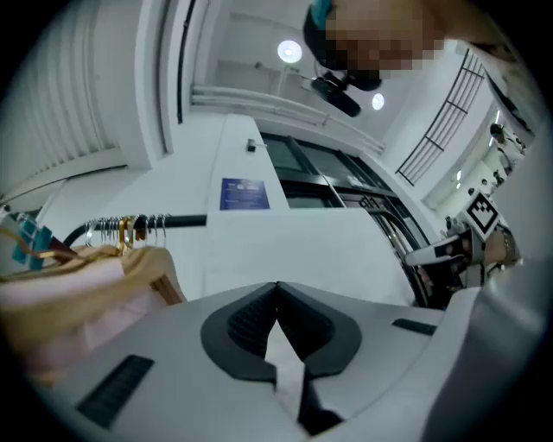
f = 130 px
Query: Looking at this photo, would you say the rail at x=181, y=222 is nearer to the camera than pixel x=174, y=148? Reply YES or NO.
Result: YES
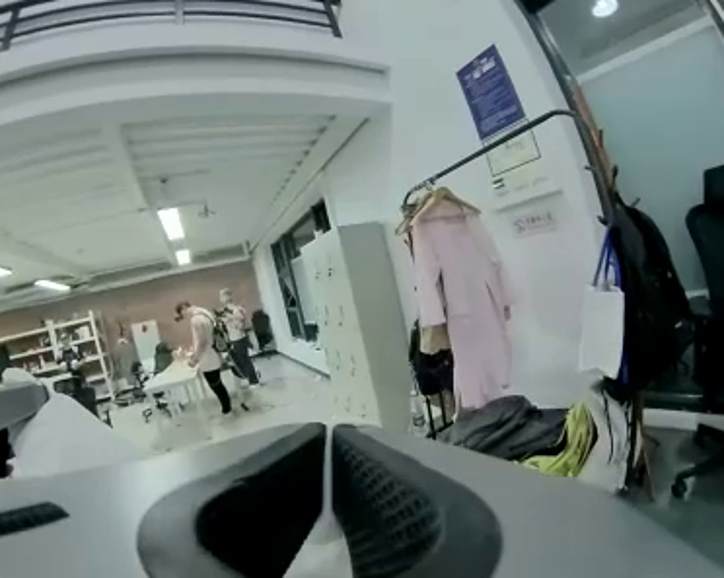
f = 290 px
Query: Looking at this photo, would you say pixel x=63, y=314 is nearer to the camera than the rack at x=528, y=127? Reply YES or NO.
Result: NO
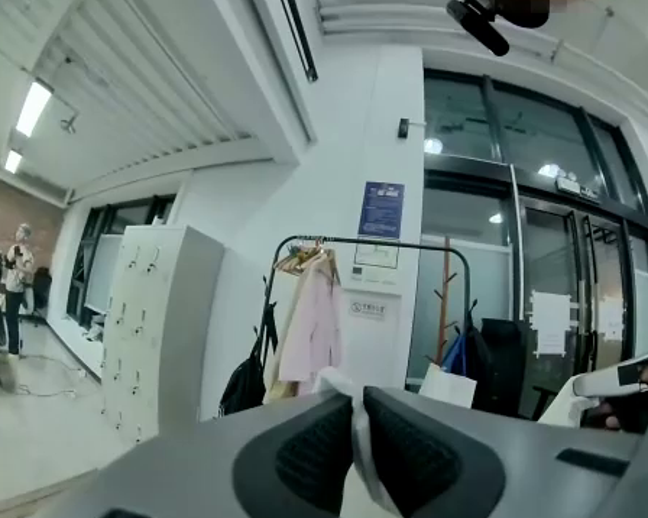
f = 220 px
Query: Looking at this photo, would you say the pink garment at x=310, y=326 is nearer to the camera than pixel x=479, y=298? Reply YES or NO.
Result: YES
